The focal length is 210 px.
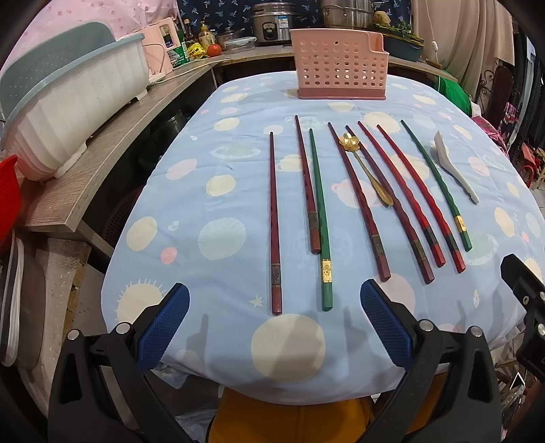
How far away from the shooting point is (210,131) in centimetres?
32.0

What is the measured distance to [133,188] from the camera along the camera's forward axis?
60.6 centimetres

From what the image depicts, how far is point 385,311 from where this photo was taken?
0.08 metres

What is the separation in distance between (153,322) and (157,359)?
17 mm

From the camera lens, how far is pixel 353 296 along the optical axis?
143mm

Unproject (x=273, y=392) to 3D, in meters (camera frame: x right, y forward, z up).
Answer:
(0.000, 0.112, -0.121)

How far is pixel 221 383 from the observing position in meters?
0.12

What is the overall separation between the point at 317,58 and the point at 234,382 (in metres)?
0.46

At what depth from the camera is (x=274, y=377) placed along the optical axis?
116mm

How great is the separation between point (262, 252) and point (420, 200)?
0.567 feet

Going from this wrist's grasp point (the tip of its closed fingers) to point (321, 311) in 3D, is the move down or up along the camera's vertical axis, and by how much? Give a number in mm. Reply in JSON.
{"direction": "down", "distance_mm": 32}

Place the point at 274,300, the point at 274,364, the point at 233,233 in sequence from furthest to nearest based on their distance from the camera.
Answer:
the point at 233,233, the point at 274,300, the point at 274,364

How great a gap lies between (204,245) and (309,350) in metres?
0.13

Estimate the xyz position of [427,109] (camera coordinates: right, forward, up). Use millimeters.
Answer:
(328, 306, 236)

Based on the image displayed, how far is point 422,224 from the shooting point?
0.16m

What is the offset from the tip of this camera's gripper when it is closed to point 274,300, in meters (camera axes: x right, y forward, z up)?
(0.001, 0.019, -0.024)

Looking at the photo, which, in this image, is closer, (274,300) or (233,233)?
(274,300)

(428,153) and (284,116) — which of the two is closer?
(428,153)

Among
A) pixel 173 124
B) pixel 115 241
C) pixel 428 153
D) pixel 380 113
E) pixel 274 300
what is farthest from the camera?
pixel 173 124

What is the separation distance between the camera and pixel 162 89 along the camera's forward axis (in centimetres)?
39.0

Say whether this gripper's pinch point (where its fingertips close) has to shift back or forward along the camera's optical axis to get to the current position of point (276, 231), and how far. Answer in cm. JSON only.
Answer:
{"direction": "forward", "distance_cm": 5.5}

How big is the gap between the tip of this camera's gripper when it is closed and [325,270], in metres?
0.05

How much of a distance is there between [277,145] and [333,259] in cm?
17.2

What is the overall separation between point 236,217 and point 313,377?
156mm

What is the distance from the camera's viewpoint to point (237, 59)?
2.045ft

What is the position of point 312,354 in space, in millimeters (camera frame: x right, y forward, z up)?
(27, 122, -93)

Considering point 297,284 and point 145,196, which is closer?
point 297,284
